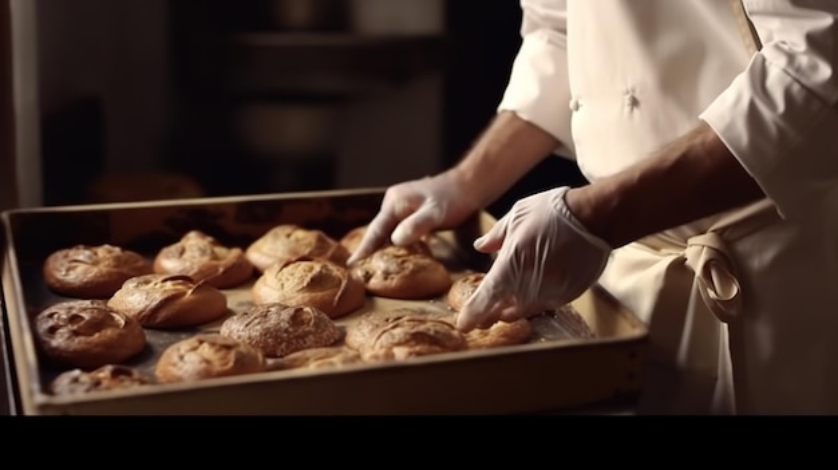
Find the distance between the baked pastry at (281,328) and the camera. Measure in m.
The depth is 1.54 metres.
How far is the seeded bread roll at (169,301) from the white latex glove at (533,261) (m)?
About 0.37 metres.
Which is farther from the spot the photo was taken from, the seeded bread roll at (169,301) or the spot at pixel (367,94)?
My answer is the spot at pixel (367,94).
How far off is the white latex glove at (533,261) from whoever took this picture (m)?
Looks like 1.51 metres.
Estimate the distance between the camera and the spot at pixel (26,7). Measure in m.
Roughly 1.94 metres.
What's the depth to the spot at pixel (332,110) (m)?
About 2.09 metres.
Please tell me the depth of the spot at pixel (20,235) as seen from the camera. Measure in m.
Somewhere near 1.77 metres.
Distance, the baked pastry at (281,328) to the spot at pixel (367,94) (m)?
0.62 metres
